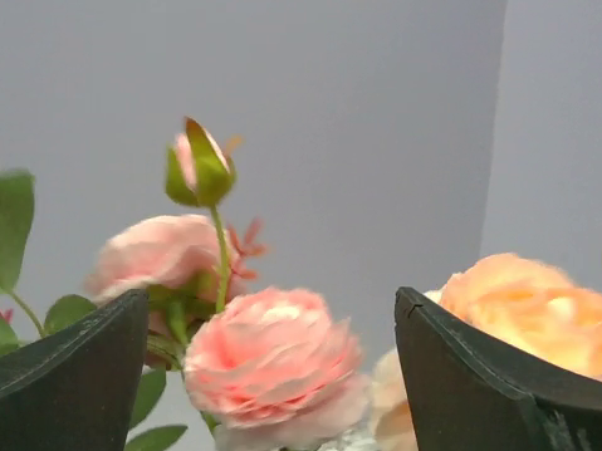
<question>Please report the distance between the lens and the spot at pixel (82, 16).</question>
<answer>about 41.2 centimeters</answer>
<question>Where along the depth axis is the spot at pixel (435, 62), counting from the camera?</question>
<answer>about 51.7 centimeters</answer>
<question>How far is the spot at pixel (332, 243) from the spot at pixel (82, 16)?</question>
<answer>about 32.8 centimeters</answer>
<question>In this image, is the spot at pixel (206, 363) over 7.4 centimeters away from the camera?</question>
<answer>yes</answer>
